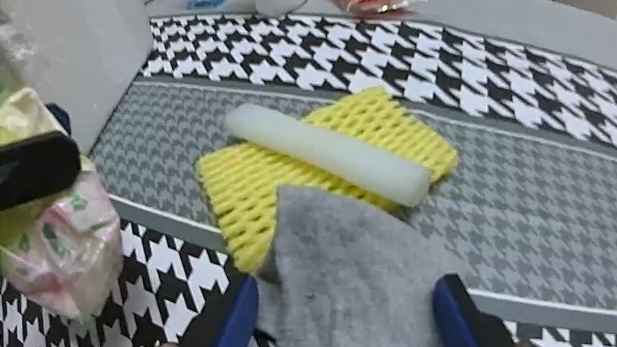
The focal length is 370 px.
- how far away is the white foam stick at pixel (369, 167) from the camera in this shot
Use cm. Format: JSON
- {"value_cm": 15.5}
- As seen in the photo, which lies farther from the camera: the yellow sponge at pixel (239, 175) or the grey sock at pixel (346, 281)? Format: JSON
- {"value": "yellow sponge"}
- Does the white foam stick at pixel (369, 167) fit in 4cm of space side to side? Format: JSON
- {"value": true}
